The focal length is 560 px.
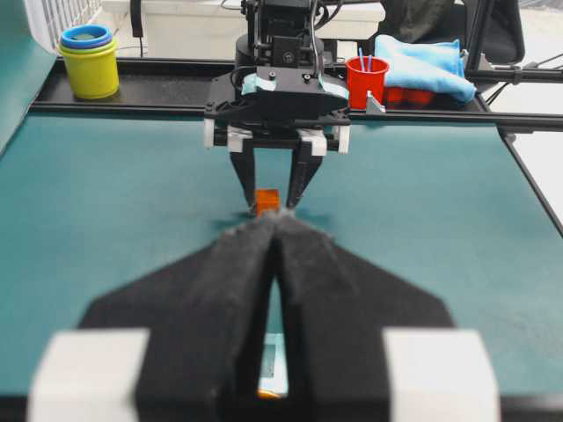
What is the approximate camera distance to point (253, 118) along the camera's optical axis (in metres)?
0.510

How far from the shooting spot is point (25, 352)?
47.2cm

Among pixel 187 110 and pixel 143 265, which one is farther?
pixel 187 110

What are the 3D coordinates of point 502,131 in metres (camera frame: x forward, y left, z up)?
(0.823, -0.341, 0.111)

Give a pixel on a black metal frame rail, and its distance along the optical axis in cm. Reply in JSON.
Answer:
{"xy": [133, 97], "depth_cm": 86.1}

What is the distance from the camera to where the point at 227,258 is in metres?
0.085

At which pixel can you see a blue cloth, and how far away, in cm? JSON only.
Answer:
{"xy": [420, 62], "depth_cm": 91.0}

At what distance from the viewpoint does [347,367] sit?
0.191ft

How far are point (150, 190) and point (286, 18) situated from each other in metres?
0.250

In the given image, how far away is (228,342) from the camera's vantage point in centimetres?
6.3

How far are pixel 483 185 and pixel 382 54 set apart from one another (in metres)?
0.351

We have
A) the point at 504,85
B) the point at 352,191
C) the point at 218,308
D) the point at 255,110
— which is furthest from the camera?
the point at 504,85

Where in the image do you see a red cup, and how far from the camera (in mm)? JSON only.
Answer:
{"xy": [366, 80], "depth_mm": 824}

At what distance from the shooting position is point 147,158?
0.720m

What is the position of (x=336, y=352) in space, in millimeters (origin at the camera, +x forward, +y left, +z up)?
(60, -7, -16)

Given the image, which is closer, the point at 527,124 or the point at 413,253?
the point at 413,253

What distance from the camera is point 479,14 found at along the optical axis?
0.939 m

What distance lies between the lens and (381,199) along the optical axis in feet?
2.157

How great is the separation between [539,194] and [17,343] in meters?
0.590

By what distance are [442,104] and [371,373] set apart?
0.881m
